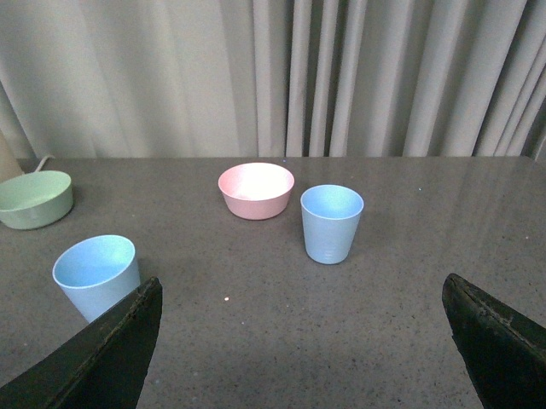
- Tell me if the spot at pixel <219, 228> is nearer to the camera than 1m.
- yep
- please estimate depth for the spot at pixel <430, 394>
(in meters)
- approx. 0.297m
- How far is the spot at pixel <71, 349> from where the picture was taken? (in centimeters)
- approx. 6.9cm
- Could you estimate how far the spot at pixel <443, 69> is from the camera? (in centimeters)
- approx. 59.4cm
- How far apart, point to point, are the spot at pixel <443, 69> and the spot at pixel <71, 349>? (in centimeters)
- approx. 68.4cm
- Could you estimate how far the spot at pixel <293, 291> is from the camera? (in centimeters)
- approx. 39.7cm
